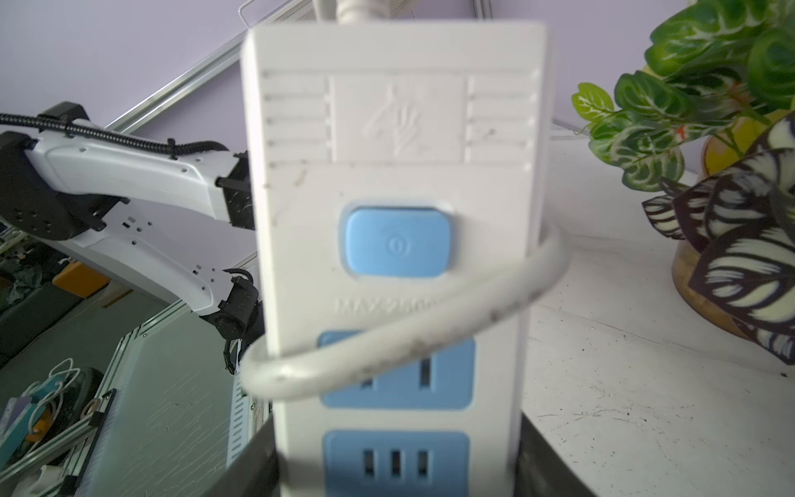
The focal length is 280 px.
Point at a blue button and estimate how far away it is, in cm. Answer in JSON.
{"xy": [396, 240], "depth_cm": 5.4}
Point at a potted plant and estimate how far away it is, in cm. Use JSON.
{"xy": [716, 81], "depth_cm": 20.2}
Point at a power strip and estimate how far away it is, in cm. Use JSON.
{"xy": [398, 118], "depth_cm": 5.1}
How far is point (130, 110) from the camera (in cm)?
56.3
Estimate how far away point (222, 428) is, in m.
0.50
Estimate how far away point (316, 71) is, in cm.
5.0
